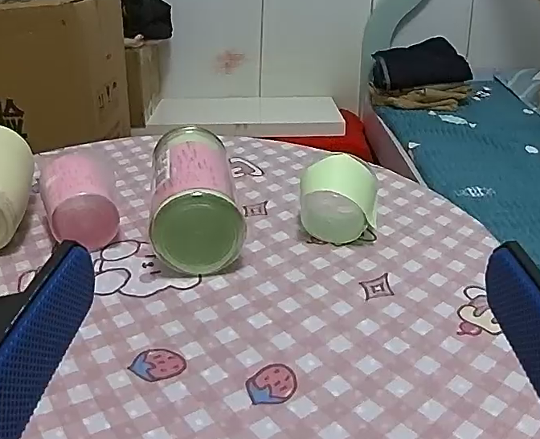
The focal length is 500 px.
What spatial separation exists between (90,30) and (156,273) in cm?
87.3

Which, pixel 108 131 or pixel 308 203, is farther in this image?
pixel 108 131

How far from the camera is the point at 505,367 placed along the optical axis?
260 millimetres

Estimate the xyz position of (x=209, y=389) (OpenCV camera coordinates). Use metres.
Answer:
(-0.033, 0.095, 0.262)

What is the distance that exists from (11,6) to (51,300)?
43.76 inches

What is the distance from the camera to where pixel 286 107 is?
164.5 centimetres

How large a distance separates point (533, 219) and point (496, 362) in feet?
2.543

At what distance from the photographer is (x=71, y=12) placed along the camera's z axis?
93.3 centimetres

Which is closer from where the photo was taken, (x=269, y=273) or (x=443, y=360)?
(x=443, y=360)

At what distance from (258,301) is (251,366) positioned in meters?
0.059

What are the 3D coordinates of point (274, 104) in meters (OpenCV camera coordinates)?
(0.015, -0.397, 1.688)

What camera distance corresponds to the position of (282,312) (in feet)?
1.050

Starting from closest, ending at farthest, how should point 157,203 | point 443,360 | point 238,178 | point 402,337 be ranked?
point 443,360
point 402,337
point 157,203
point 238,178

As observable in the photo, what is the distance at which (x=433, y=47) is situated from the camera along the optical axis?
59.02 inches

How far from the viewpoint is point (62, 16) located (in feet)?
3.061

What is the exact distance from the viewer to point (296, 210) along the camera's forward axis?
0.435 m

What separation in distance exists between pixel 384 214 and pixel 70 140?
898mm

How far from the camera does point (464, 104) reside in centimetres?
155.2

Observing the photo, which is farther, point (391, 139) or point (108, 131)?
point (391, 139)

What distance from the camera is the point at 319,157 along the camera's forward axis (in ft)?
1.759

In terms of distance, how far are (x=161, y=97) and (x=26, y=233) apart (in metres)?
1.437

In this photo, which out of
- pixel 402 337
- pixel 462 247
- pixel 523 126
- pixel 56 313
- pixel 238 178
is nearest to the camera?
pixel 56 313

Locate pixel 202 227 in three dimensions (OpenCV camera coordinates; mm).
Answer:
(-45, 6, 335)
